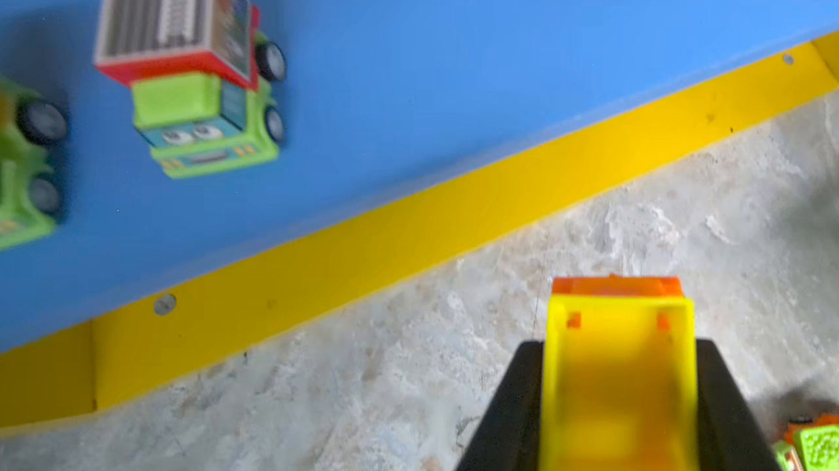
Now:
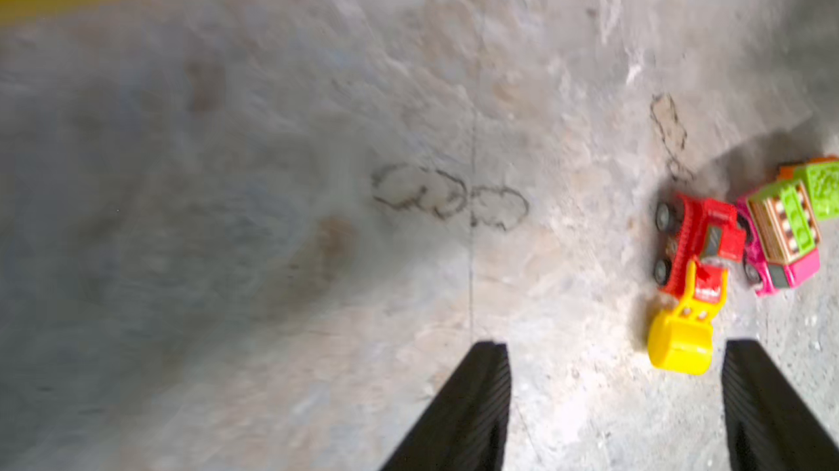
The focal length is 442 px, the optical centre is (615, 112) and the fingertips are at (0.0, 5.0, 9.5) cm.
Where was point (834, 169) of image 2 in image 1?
[834, 435]
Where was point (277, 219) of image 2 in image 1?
[399, 458]
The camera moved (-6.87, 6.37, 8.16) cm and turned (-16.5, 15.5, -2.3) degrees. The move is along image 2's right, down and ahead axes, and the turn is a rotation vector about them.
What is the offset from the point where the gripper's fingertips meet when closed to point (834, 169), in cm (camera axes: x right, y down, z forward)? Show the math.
Match in image 1: (834, 435)
Lens distortion: small
Corrected for the turn = (834, 435) rotated by (16.5, -15.5, 2.3) degrees = (672, 258)
Parallax in x = 672 - 834 = -162 px
Pixels from centre = 672 - 615 = 57 px
Depth = (focal length * move right - pixels from centre * move ahead) / parallax = (442 * (-6.87) - 57 * 8.16) / (-162) = (-3036.54 - 465.12) / (-162) = -3501.66 / (-162) = 21.6 cm
Right of the camera ≈ 10.7 cm
Down from the camera ≈ 2.6 cm
Offset = (right, down, depth) - fingertips = (10.7, 2.6, 21.6) - (0.0, 5.0, 9.5) = (10.7, -2.4, 12.1) cm
Between the fingers? no
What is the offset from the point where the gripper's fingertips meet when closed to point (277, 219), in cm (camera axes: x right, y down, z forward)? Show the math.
Match in image 1: (399, 458)
Lens distortion: small, but non-square pixels can throw off triangulation
Depth by eye ≈ 15.0 cm
Right of the camera ≈ -11.5 cm
Down from the camera ≈ 3.4 cm
Offset = (right, down, depth) - fingertips = (-11.5, 3.4, 15.0) - (0.0, 5.0, 9.5) = (-11.5, -1.6, 5.5) cm
Between the fingers? no
